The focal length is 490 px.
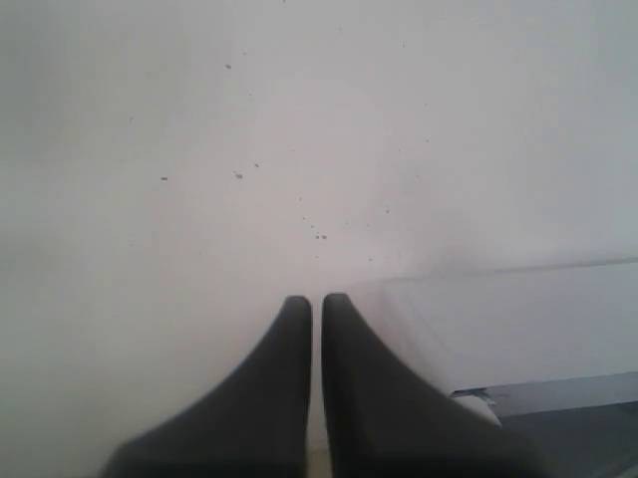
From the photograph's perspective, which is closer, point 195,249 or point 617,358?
point 617,358

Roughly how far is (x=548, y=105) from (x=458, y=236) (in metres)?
0.196

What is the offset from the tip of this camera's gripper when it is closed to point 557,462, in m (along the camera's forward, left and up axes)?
(0.258, -0.182, -0.155)

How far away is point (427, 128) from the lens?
604mm

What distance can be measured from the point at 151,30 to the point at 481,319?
0.480m

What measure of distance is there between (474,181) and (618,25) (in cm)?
25.2

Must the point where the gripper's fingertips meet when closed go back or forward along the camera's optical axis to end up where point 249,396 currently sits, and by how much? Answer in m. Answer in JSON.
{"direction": "back", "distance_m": 0.049}

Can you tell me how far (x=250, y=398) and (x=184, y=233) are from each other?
553 millimetres

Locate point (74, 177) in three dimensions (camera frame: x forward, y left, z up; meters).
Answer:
(0.573, 0.281, 0.045)

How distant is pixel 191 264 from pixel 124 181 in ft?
0.417

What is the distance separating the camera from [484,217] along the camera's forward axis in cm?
64.3

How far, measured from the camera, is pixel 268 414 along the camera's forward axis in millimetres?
65

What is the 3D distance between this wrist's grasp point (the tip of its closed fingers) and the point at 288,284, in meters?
0.519

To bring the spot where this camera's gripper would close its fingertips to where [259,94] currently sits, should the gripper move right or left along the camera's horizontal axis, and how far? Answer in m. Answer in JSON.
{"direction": "left", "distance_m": 0.069}

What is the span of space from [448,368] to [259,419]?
1.295 ft

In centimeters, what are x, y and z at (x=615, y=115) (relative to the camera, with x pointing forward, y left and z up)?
(62.7, -37.7, 12.9)

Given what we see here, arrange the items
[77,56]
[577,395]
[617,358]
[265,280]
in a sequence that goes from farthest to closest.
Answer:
[265,280] > [77,56] > [617,358] > [577,395]

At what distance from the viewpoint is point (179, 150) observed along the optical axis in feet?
1.898

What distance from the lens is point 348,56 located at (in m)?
0.574

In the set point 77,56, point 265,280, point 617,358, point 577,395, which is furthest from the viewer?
point 265,280

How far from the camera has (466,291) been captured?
61.6 centimetres

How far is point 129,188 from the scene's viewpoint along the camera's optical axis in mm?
583

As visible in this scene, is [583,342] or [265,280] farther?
[265,280]

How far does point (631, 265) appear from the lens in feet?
2.275

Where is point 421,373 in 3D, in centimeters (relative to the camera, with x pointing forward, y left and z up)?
(43.8, -9.2, -14.0)

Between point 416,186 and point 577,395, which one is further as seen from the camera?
point 416,186

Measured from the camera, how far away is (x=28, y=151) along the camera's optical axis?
0.562 metres
